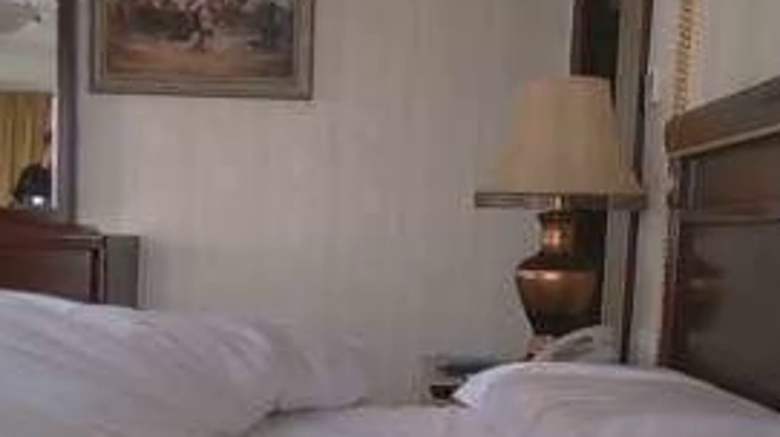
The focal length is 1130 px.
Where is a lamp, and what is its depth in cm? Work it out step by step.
Pixel: (565, 171)
Opposite edges: (523, 90), (596, 308)
Apparent size = sqrt((596 - 523)**2 + (308 - 90)**2) = 230 px
Real size ~ 57.7 cm
Depth = focal length * real size / apparent size = 1130 * 57.7 / 230 = 283.5 cm
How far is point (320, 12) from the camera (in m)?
4.039
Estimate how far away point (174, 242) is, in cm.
413.5
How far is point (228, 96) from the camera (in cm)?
406.2
